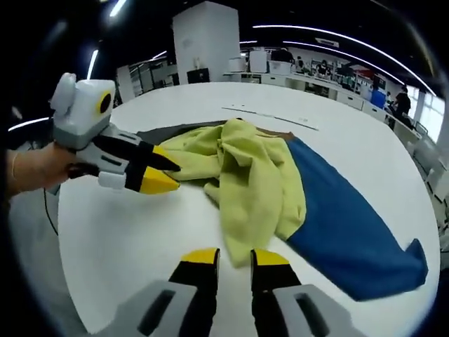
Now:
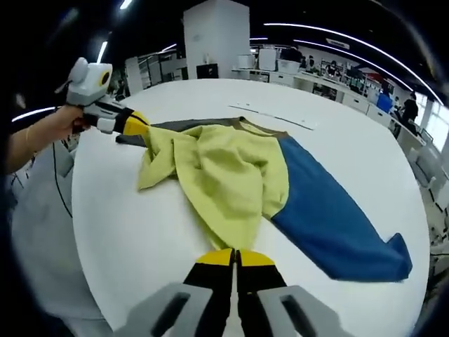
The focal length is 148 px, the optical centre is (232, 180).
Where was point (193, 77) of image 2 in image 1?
[185, 83]
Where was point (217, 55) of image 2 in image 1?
[208, 59]
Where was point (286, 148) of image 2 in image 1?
[295, 150]
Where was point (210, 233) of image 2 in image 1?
hidden
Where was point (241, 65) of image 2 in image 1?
[232, 69]
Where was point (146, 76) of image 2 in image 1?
[138, 85]
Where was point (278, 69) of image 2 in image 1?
[269, 70]
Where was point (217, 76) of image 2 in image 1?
[209, 80]
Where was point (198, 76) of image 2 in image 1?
[190, 82]
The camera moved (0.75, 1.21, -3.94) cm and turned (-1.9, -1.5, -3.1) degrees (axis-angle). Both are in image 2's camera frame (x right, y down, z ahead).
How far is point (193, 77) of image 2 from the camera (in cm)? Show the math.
Match in image 1: (185, 83)
Lens distortion: too large to triangulate
Estimated depth ≈ 242.4 cm
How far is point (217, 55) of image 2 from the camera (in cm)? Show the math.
Match in image 1: (208, 59)
Lens distortion: too large to triangulate
Estimated depth ≈ 188.4 cm
